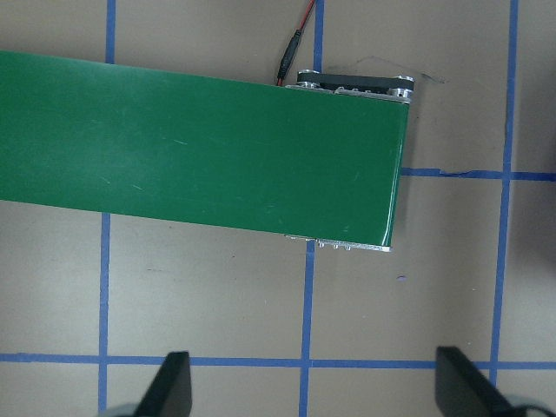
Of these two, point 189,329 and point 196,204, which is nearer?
point 196,204

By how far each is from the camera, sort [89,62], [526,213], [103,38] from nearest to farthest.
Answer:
[89,62] → [103,38] → [526,213]

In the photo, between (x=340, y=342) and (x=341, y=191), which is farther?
(x=340, y=342)

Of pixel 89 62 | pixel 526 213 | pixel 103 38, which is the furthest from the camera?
pixel 526 213

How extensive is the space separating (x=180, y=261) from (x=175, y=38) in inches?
10.39

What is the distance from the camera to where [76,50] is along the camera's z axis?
0.468 meters

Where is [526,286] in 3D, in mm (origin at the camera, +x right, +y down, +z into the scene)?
(307, 102, 506)

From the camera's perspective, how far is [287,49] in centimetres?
47.0

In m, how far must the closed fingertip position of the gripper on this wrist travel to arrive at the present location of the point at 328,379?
0.378

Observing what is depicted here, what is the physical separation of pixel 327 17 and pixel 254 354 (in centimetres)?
41.7

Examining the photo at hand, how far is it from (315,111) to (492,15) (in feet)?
0.884

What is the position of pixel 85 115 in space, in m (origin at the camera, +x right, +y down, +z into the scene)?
(-0.201, -0.091, 0.407)

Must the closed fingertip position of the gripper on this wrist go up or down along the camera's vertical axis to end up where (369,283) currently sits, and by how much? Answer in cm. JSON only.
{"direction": "down", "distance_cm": 3.6}

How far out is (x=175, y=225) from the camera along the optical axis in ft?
1.582

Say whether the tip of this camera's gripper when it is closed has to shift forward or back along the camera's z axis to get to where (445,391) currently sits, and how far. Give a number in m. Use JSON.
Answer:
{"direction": "back", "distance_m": 0.023}

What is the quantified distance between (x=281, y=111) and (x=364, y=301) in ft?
0.830

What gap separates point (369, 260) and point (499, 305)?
176 mm

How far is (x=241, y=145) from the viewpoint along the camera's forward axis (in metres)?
0.412

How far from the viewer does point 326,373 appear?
500 mm

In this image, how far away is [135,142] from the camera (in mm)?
409

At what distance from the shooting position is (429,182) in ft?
1.619

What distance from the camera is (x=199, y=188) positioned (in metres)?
0.412

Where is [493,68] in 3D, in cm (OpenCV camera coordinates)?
(25.8, -16.9, 48.9)

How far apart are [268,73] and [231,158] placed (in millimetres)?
133

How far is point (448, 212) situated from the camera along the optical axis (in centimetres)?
49.6

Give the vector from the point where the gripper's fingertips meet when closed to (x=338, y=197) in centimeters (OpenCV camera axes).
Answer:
(4.7, -6.9, 25.8)

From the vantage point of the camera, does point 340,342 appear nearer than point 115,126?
No
